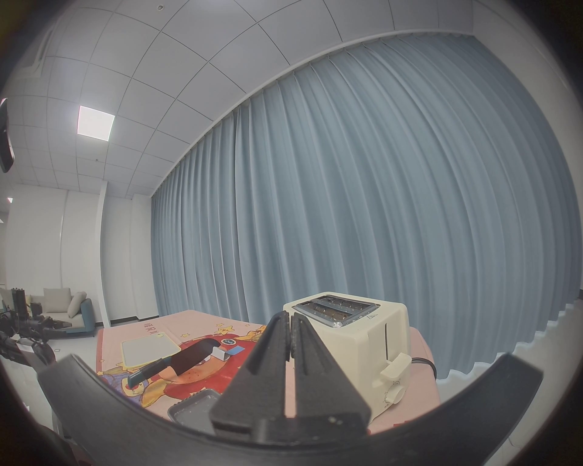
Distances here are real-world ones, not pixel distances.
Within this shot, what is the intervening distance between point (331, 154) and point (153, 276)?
4.017 m

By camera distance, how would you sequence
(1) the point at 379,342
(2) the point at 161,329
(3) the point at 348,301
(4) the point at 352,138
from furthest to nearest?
(4) the point at 352,138, (2) the point at 161,329, (3) the point at 348,301, (1) the point at 379,342

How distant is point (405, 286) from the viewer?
2.491ft

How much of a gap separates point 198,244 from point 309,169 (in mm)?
1509

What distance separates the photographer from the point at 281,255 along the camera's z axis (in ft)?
3.717

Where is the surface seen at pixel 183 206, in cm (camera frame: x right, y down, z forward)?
(-156.7, -38.4, 201.2)

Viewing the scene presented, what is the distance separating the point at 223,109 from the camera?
1.606 m

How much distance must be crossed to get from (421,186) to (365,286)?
68.0 cm

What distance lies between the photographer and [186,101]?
1.316 metres

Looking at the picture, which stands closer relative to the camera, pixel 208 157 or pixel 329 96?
pixel 329 96

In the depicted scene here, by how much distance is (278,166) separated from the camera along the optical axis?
1.200 meters

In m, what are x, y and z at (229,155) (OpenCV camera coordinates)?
(-0.666, -0.835, 1.533)

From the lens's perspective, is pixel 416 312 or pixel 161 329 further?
pixel 416 312

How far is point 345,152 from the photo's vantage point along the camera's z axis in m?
0.959

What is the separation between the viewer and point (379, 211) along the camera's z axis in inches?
33.49

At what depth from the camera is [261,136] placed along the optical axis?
1334 mm

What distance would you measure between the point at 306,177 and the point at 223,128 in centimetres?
146.7

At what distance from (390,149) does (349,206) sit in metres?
0.462

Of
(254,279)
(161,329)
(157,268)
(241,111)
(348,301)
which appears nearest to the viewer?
(348,301)

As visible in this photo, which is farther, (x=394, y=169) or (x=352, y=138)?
(x=352, y=138)

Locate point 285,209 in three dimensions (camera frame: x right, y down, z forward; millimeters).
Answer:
(-39, -170, 1144)

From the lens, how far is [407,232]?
0.770 m

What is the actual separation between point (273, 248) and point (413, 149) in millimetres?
1185
